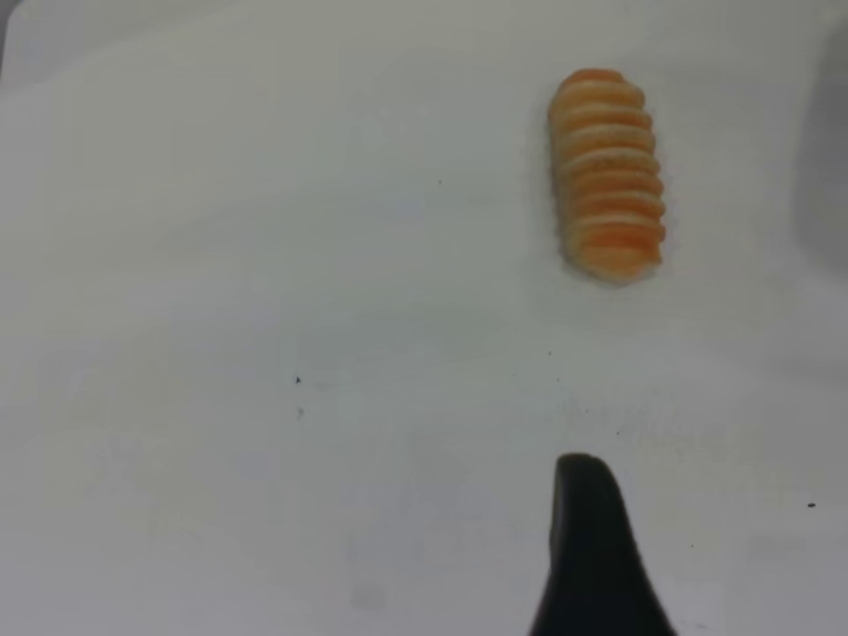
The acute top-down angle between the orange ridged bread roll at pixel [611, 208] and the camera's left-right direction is 89°.
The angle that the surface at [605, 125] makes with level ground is 6°.
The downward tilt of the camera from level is 65°.
